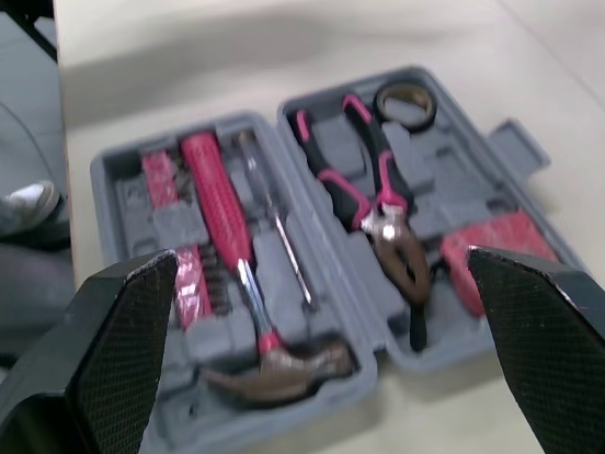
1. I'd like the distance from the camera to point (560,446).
approx. 7.2 cm
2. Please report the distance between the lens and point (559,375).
approx. 7.1 cm
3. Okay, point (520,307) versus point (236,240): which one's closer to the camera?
point (520,307)
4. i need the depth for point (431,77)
approx. 30.7 cm
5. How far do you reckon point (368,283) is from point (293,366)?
approx. 5.9 cm
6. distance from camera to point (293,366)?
approx. 20.7 cm
